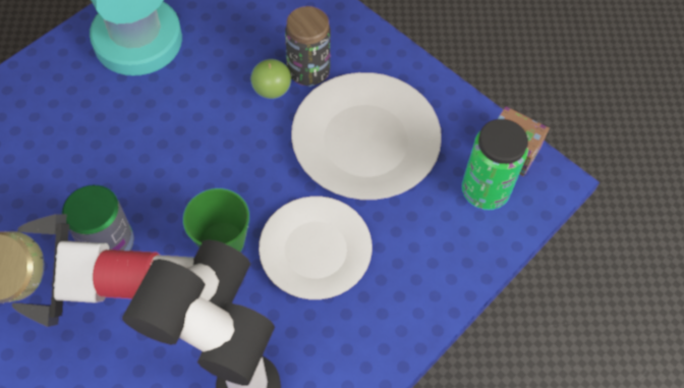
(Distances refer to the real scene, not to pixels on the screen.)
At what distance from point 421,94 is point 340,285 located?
0.361 meters

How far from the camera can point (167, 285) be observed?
875mm

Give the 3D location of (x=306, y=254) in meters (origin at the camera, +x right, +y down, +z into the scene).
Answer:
(-0.050, 0.086, 1.199)

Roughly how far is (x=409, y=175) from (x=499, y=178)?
0.497 ft

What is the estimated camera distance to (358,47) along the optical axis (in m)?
1.382

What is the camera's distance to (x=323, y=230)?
47.92 inches

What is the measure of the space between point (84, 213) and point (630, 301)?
1.230m

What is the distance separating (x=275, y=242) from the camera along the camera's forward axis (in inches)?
47.22

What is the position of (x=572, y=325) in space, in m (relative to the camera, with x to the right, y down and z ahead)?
(0.499, 0.284, 1.799)

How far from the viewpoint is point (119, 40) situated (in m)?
1.314

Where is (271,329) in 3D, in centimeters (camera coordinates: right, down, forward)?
(-7.9, 15.1, 93.7)

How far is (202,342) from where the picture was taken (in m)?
0.901

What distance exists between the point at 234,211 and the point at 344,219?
16.0cm

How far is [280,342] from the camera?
1.141 metres

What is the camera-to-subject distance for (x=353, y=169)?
126.6 cm

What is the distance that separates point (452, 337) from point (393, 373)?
97 millimetres

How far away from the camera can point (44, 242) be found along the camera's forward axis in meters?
1.203
